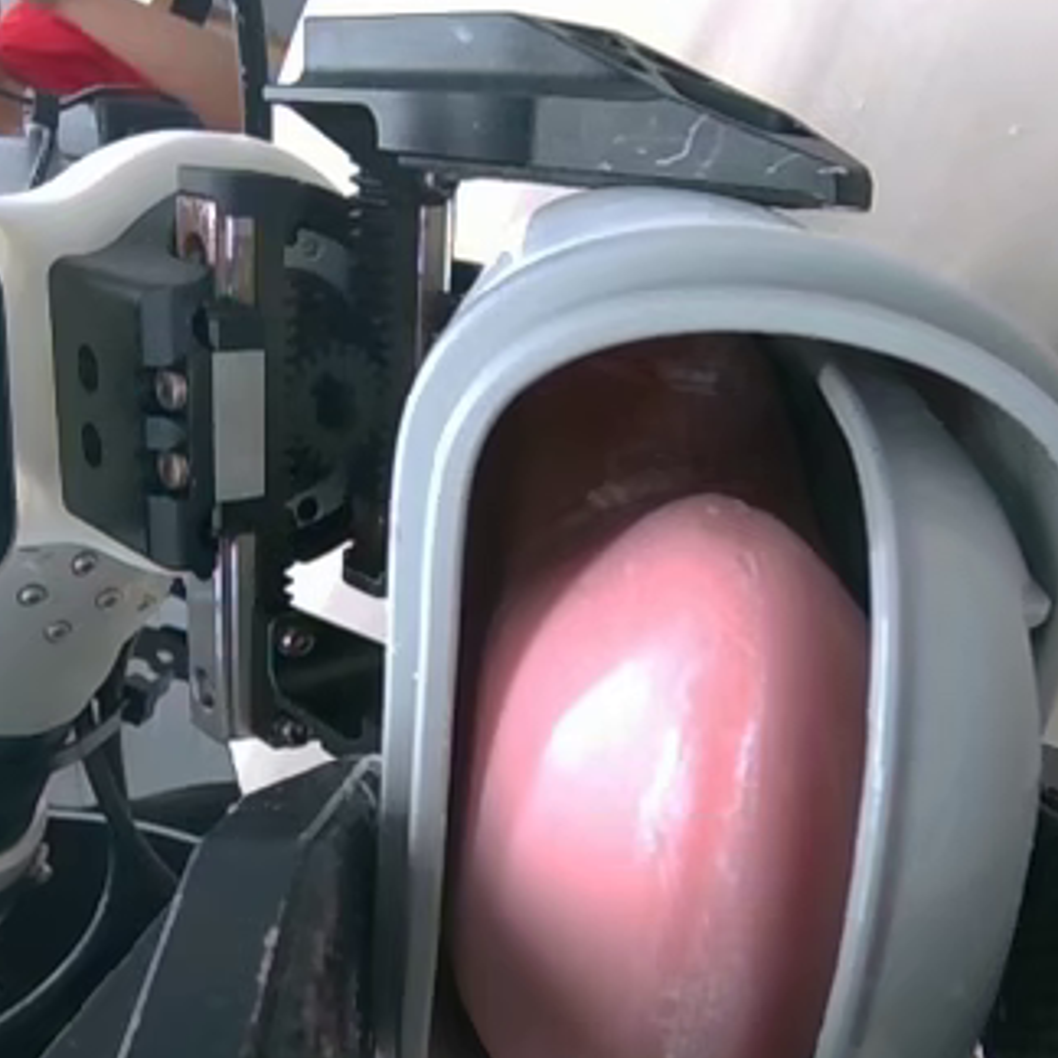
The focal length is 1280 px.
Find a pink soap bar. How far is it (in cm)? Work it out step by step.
Pixel: (651, 876)
Edges: (462, 820), (851, 869)
Size in the image = sqrt((851 - 462)**2 + (869 - 820)**2) = 392 px
Actual size ~ 2.1 cm
Depth = focal length * actual size / size in the image = 1280 * 2.1 / 392 = 6.9 cm
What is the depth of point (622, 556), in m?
0.073
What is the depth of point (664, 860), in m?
0.065
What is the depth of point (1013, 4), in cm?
19.2
